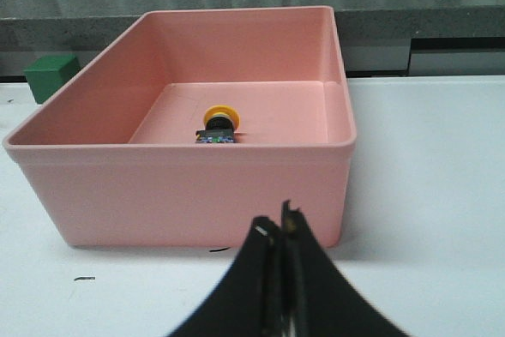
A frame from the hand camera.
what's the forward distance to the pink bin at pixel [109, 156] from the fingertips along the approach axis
15.9 centimetres forward.
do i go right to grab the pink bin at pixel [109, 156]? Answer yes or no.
no
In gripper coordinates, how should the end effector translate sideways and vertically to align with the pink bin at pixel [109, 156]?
11.2 centimetres left / 4.3 centimetres down.
